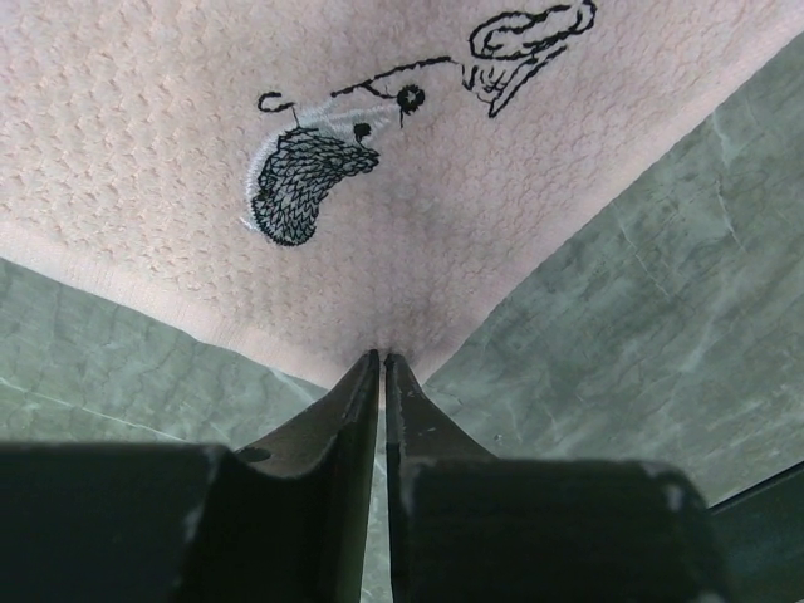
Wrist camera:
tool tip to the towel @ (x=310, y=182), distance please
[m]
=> Approx. 0.060 m.
